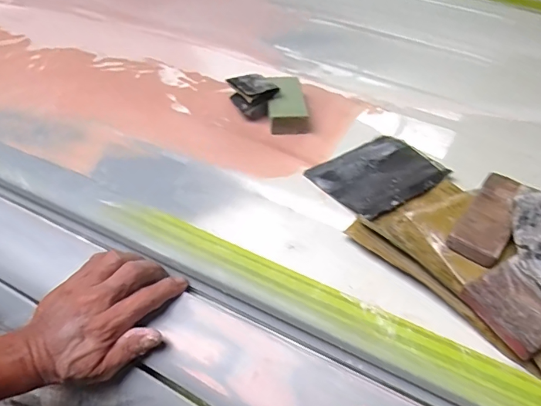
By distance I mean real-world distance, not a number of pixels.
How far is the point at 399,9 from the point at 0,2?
0.82 meters

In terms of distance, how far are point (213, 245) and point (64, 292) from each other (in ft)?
0.48

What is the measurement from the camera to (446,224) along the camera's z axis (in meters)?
0.49

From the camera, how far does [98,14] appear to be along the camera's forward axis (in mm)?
877

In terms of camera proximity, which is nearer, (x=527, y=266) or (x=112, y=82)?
(x=527, y=266)

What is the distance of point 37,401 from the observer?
48.7 cm

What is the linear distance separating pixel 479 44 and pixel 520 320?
675 millimetres

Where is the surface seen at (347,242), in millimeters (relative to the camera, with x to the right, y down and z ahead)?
(82, 41, 478)

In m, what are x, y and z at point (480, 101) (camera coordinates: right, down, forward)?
(0.329, -0.159, 0.708)

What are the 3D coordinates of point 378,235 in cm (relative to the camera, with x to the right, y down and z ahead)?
(11.3, 3.4, 47.5)

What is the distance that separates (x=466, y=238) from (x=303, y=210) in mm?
171

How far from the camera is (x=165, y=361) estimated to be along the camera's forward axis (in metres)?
0.42

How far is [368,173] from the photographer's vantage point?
53.5 centimetres

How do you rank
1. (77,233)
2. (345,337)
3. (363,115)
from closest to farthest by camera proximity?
(345,337) → (77,233) → (363,115)

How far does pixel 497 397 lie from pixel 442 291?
0.11 m

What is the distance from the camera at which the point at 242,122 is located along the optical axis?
0.62 metres

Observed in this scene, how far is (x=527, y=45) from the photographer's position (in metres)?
0.87

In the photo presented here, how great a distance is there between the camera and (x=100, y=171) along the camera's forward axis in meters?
0.56

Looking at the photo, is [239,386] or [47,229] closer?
[239,386]

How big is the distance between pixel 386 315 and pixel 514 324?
0.11 meters

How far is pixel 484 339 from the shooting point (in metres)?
0.41

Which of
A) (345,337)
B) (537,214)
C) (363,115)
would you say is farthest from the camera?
(363,115)

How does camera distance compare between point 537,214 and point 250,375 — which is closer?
point 250,375
